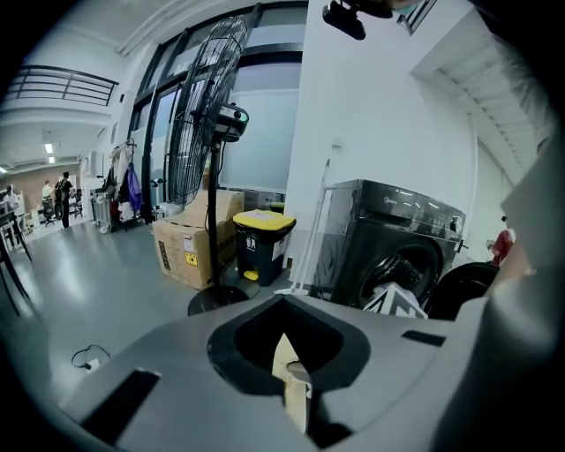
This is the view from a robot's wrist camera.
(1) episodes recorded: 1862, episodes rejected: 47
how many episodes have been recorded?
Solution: 1862 episodes
(2) Estimate the distance between the camera and the point near (191, 259). Reply in plain English.
Solution: 0.791 metres from the camera.
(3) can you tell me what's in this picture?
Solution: it's a wide-angle view from a gripper in a big bright room with a grey floor, showing a dark front-loading machine, a tall fan, a bin, a cardboard box and some people far off.
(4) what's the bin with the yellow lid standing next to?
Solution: it's next to a cardboard box, just behind the standing fan.
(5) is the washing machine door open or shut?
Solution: the washing machine door is open.
